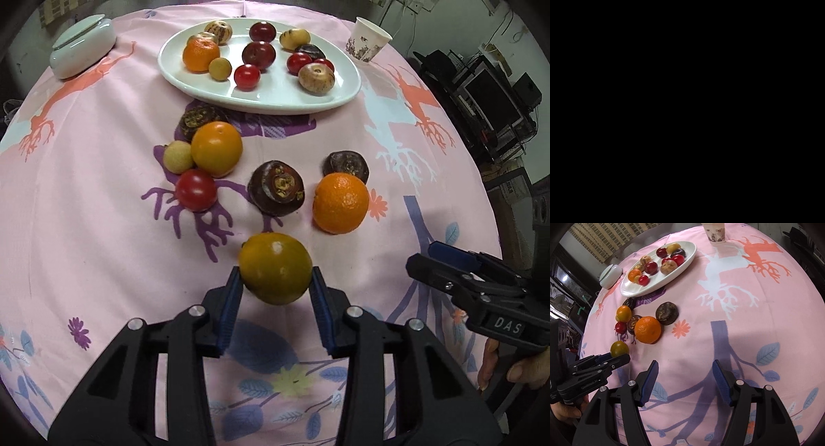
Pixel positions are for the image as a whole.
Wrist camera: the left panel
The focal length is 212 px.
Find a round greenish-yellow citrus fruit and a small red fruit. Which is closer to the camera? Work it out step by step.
Round greenish-yellow citrus fruit: pixel (275, 268), depth ≈ 10.0 cm
Small red fruit: pixel (196, 190), depth ≈ 13.7 cm
Comparison: 10.0 < 13.7
Closer to the camera: round greenish-yellow citrus fruit
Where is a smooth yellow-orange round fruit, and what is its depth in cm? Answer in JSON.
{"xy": [217, 149], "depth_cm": 13.7}
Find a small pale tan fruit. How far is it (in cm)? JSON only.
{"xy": [178, 156], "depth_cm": 14.1}
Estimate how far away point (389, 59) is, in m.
0.331
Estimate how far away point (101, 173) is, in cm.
14.1
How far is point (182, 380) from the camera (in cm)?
4.2
